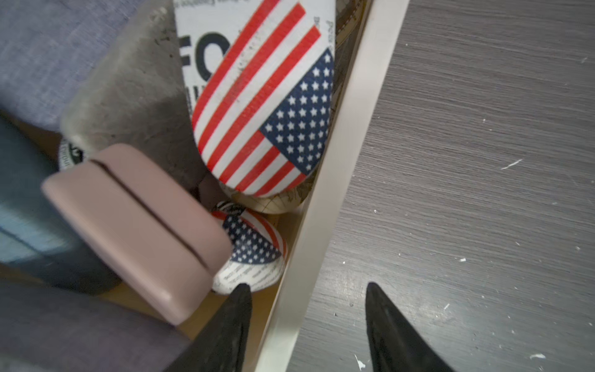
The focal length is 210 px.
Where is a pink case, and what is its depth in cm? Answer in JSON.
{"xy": [139, 223], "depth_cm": 7.5}
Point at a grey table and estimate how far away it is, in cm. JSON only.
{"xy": [466, 192], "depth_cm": 24.0}
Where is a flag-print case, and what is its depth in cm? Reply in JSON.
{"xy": [267, 106], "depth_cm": 8.2}
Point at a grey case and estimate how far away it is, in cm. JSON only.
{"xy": [129, 96], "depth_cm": 10.0}
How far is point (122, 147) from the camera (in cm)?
8.5
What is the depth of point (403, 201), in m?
0.25
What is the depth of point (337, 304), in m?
0.26
